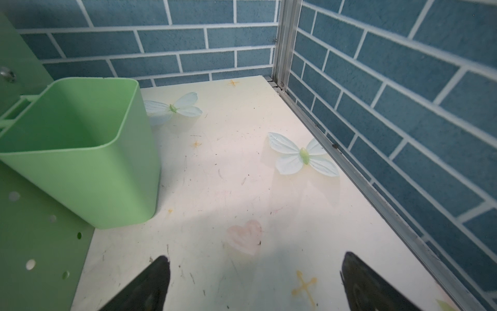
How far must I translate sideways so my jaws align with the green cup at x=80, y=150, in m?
left by 0.10 metres
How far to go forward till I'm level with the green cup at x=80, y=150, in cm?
roughly 3 centimetres
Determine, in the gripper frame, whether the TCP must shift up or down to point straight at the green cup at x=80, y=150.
up
